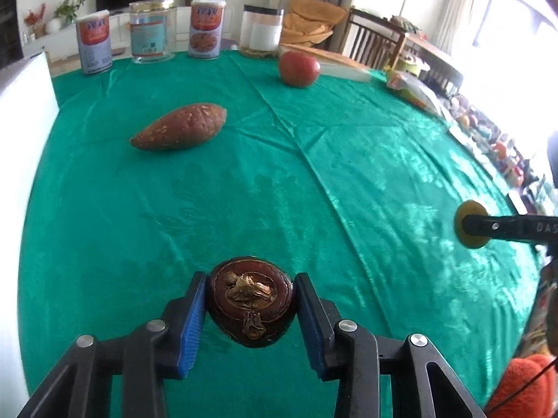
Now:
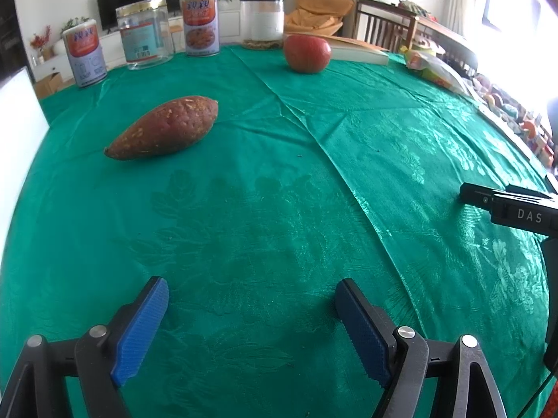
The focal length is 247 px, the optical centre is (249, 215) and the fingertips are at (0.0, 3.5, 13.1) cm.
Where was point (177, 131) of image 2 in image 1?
[195, 132]
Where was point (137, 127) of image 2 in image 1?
[161, 124]
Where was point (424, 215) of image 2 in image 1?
[381, 214]
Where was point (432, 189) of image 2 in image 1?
[390, 195]
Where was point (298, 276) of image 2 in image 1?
[286, 248]
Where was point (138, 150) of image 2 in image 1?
[161, 143]
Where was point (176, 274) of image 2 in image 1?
[197, 242]
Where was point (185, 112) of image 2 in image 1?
[203, 117]
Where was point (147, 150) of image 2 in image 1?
[168, 144]
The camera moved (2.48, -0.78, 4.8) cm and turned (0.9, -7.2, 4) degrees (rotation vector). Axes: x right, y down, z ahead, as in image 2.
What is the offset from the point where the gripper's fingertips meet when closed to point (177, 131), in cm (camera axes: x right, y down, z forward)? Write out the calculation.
Match in image 1: (195, 132)
Lens distortion: small
With the camera's turn undone = (195, 132) rotated by (-0.9, 7.2, -4) degrees = (222, 141)
Parallax in x = 222 - 177 = 45 px
Pixels from centre = 222 - 249 = -27 px
Depth = (focal length * move right - pixels from centre * move ahead) / parallax = (247 * 2.48 - (-27) * 4.8) / 45 = (612.56 - (-129.6)) / 45 = 742.16 / 45 = 16.5 cm
Right of the camera: about -5.2 cm
Down from the camera: about -6.1 cm
From the fingertips = (right, down, depth) - fingertips = (-5.2, -6.1, 16.5) - (0.0, 3.5, 13.1) = (-5.2, -9.6, 3.4) cm
Is that point where the fingertips would close? no
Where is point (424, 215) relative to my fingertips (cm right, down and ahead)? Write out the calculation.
Match in image 1: (381, 214)
Lens distortion: too large to triangulate
Depth by eye: about 14.7 cm
Right of the camera: about 12.7 cm
Down from the camera: about 0.0 cm
From the fingertips = (right, down, depth) - fingertips = (12.7, 0.0, 14.7) - (0.0, 3.5, 13.1) = (12.7, -3.5, 1.6) cm
Is that point where the fingertips would close? no
